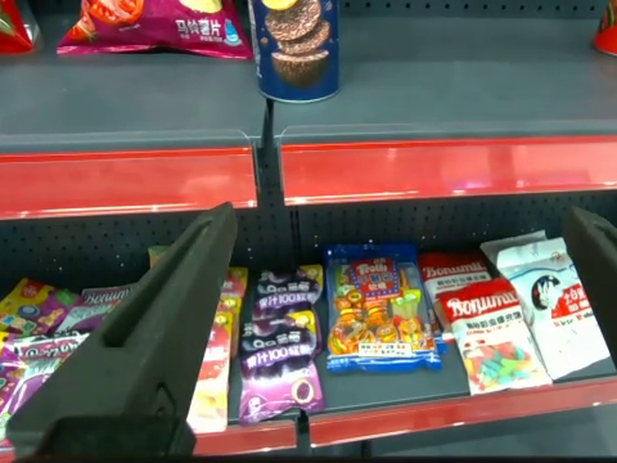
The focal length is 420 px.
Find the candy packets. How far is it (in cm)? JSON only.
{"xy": [372, 309], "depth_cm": 64.6}
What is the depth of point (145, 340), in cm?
7.8
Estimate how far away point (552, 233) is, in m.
0.832
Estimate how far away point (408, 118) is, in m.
0.300
